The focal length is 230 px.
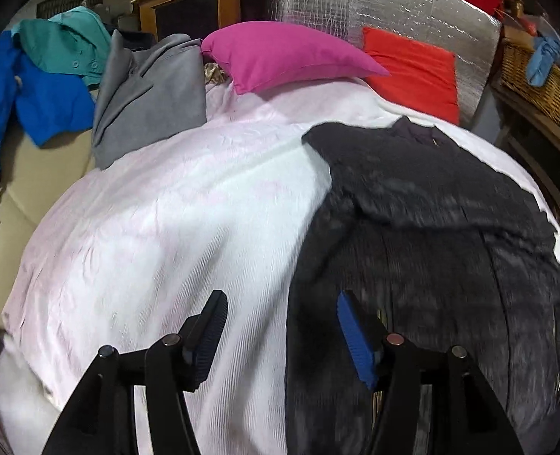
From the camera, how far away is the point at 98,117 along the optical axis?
1.112ft

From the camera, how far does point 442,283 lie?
18.4 cm

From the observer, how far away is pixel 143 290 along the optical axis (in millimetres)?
201

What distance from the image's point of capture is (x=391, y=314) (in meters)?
0.171

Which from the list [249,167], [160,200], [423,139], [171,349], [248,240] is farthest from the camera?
[423,139]

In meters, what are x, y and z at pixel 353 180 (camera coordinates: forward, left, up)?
(0.239, -0.079, 0.052)

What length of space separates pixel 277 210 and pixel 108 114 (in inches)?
16.98

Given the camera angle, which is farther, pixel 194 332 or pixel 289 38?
pixel 289 38

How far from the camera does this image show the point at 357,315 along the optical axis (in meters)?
0.089

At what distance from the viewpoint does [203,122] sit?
1.486ft

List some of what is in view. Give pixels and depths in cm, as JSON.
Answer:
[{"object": "dark jacket", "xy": [431, 248], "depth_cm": 21.6}, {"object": "white bedspread", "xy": [175, 210], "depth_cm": 26.3}]

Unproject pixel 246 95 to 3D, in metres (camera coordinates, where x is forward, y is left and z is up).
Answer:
(0.487, 0.080, 0.316)

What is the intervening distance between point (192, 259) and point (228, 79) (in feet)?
1.550

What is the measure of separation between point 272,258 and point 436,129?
523 mm

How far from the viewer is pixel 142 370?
0.060 metres

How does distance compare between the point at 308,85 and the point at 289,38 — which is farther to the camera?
the point at 308,85

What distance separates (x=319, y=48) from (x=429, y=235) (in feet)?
1.351

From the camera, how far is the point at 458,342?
0.139 meters
